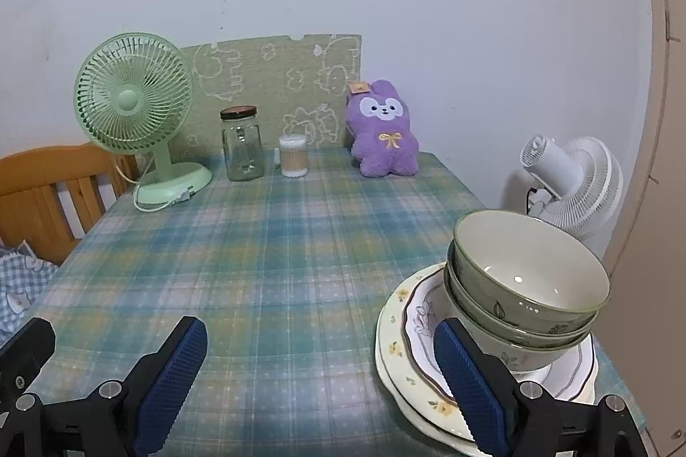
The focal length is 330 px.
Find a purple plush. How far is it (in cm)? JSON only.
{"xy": [382, 129], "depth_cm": 60.8}
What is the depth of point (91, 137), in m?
0.460
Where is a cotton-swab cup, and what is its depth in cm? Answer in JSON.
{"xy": [294, 156], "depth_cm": 61.8}
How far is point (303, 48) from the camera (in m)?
0.629
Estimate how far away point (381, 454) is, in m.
0.201
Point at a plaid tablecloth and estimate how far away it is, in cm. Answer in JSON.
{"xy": [279, 252], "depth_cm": 43.0}
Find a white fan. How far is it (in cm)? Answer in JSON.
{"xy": [573, 182], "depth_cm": 60.2}
